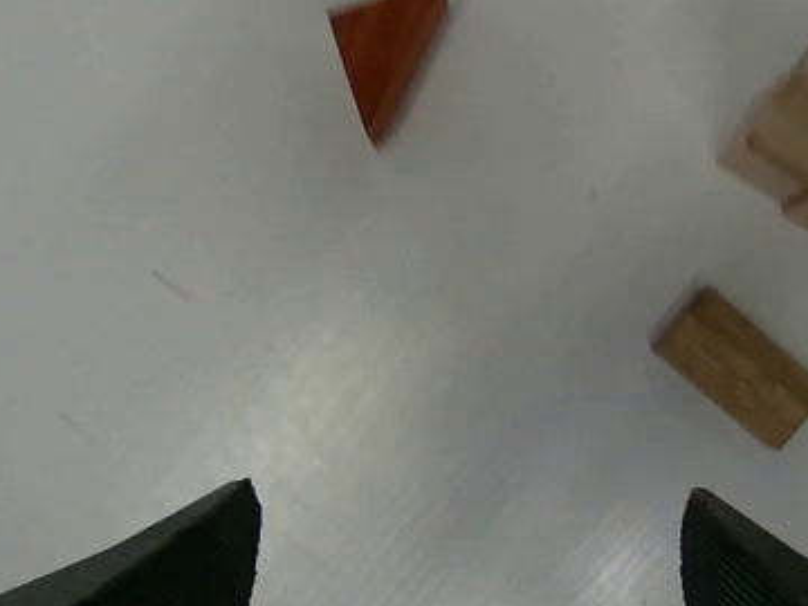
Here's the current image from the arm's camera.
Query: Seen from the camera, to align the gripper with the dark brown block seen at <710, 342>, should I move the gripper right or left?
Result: right
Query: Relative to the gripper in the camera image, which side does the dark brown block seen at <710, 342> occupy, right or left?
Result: right
